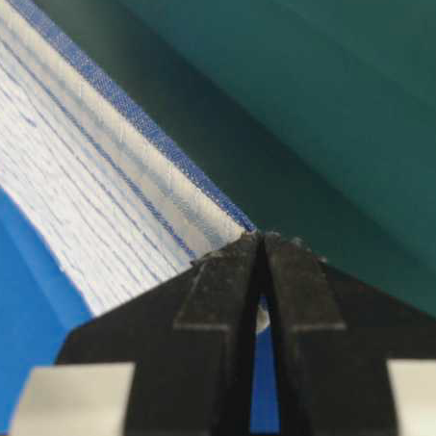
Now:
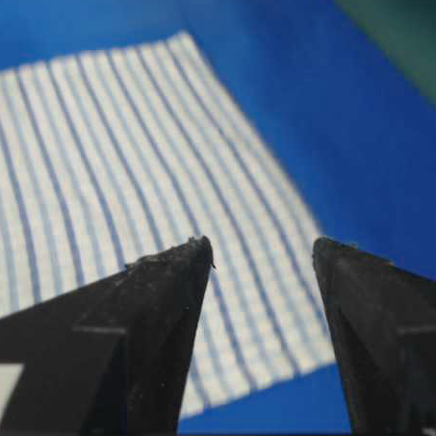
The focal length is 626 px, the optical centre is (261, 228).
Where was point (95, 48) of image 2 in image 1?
out of view
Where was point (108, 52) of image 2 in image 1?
out of view
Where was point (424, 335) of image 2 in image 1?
on the gripper
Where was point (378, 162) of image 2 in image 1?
hidden
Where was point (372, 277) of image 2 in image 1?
on the gripper
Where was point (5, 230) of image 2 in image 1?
out of view
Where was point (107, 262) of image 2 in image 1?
out of view
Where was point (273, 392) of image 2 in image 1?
out of view
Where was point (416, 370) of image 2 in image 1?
on the gripper
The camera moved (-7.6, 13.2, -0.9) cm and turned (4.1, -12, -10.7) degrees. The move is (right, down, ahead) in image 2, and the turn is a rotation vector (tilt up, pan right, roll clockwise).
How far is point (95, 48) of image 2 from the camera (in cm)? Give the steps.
In image 1: out of view, so can't triangulate
Depth by eye: about 59.0 cm
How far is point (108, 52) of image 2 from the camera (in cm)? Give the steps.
In image 1: out of view, so can't triangulate
Depth by eye: about 58.7 cm
